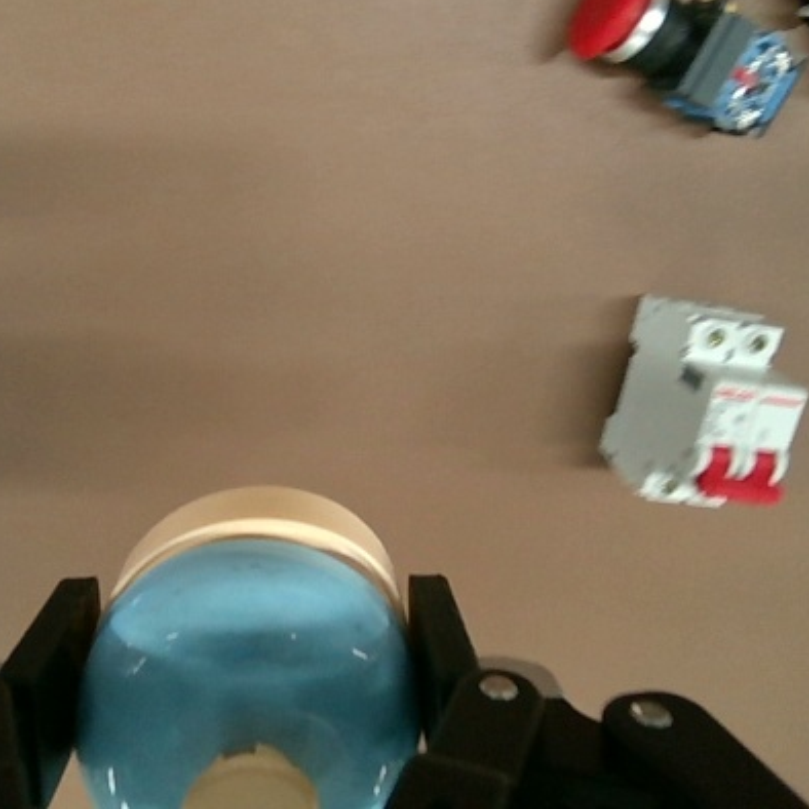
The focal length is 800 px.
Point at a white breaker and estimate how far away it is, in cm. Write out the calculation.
Position in the image: (703, 424)
Edges: (682, 501), (732, 311)
Size in pixels = sqrt((732 - 682)^2 + (501 - 311)^2) = 196 px
Actual size: about 7.6 cm
Distance from the camera = focal length * actual size / size in pixels = 800 * 7.6 / 196 = 31.0 cm
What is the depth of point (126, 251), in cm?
31.8
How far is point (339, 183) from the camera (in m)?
0.315
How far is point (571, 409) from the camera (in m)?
0.350
